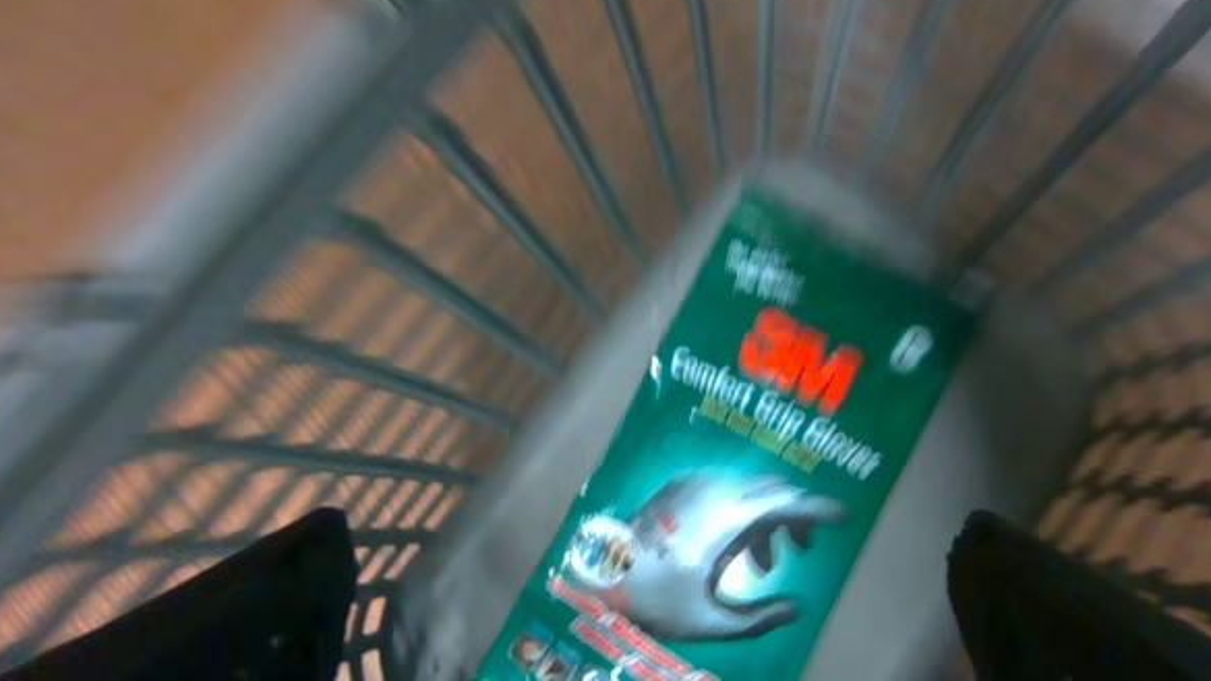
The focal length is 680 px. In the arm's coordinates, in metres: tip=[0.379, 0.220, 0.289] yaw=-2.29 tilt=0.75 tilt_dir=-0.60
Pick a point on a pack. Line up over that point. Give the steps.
Pack: pixel (690, 576)
Where the gripper would land: (696, 519)
Error right in the image ~ -0.003 m
Error up in the image ~ -0.027 m
Image right, in the arm's axes = (cos(yaw), sin(yaw)) = (cos(-2.29), sin(-2.29)) = (-0.659, -0.752)
Image up, in the arm's axes = (-sin(yaw), cos(yaw)) = (0.752, -0.659)
Move = error right * image right + error up * image up = -0.003 * (-0.659, -0.752) + (-0.027) * (0.752, -0.659) = (-0.018, 0.020) m
Target = tip + move = (0.379, 0.220) + (-0.018, 0.020) = (0.361, 0.240) m
Length of the move = sqrt((-0.018)**2 + 0.020**2) = 0.027 m
Already lined up (within 0.02 m)? 0.027 >= 0.02, so no
